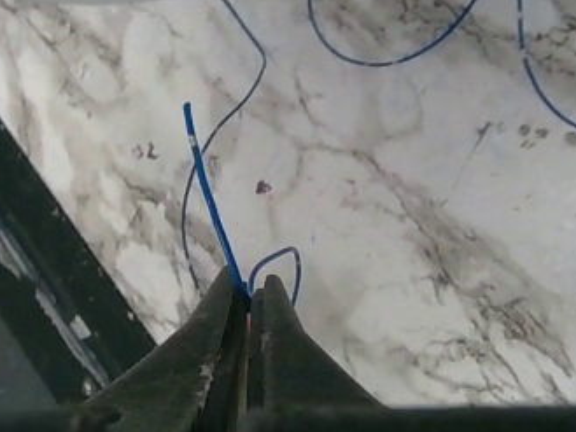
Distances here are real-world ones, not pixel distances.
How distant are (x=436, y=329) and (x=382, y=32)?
0.140 meters

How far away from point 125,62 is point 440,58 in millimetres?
190

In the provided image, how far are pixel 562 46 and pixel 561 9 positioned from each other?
1.4cm

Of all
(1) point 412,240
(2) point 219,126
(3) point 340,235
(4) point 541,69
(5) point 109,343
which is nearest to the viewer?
(4) point 541,69

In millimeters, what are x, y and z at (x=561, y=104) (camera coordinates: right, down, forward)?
(108, -44, 270)

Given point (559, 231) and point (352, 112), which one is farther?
point (352, 112)

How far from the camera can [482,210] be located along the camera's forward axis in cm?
29.9

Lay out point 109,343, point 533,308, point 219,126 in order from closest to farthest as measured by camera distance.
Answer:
point 533,308
point 219,126
point 109,343

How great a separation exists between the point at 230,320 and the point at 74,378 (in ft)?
1.383

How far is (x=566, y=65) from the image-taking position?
265mm

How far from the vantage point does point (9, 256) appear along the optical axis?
19.79 inches

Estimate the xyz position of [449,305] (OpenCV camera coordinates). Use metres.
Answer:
(0.075, 0.041, 0.319)

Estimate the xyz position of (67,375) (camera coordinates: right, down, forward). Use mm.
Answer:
(-161, 116, 500)

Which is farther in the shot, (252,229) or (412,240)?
(252,229)

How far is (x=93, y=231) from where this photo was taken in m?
0.446

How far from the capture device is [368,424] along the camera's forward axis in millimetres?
34

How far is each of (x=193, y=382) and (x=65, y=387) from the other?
45.5cm

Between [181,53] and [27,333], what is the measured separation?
0.874ft

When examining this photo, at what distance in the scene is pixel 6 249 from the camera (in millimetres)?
503

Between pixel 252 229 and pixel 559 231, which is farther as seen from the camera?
pixel 252 229

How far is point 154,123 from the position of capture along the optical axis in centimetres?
39.2

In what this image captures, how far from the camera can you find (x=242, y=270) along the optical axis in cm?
38.4

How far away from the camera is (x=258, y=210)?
367mm
